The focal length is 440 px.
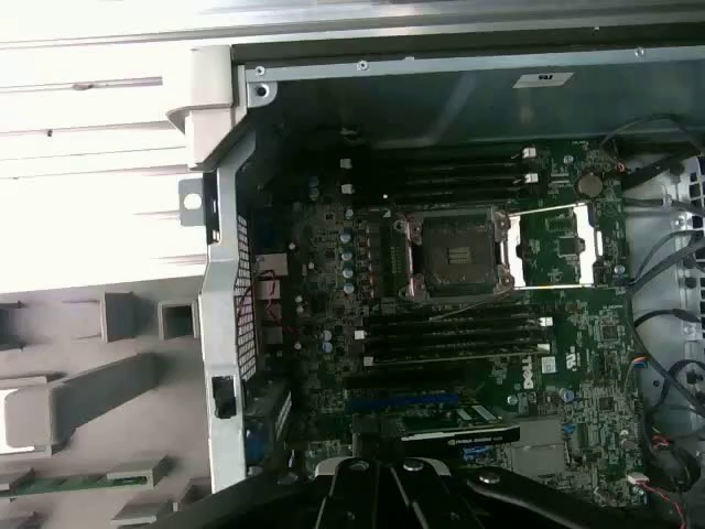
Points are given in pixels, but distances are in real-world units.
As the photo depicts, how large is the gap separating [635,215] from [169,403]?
0.435 m

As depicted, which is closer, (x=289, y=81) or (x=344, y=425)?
(x=289, y=81)

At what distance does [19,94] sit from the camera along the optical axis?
0.374 m

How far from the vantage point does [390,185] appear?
0.362 metres

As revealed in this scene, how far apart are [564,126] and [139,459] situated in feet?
1.437

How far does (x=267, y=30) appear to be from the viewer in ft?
1.245

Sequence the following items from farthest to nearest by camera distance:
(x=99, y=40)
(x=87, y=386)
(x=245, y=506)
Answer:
(x=99, y=40) > (x=87, y=386) > (x=245, y=506)

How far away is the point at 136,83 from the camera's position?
0.376 meters

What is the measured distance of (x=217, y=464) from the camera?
0.661ft

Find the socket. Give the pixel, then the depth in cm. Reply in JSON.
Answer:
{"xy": [457, 254], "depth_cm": 36.0}

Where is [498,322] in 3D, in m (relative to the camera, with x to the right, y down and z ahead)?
(0.120, 0.043, 0.357)

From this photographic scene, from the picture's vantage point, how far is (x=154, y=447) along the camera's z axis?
360 mm

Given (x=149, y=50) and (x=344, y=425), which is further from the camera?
(x=149, y=50)

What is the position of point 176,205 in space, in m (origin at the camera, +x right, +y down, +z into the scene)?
(-0.151, -0.055, 0.373)

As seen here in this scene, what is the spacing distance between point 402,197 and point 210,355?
216mm

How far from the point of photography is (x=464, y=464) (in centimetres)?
35.1

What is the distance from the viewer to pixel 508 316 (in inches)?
14.09

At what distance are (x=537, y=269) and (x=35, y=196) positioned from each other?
432 mm
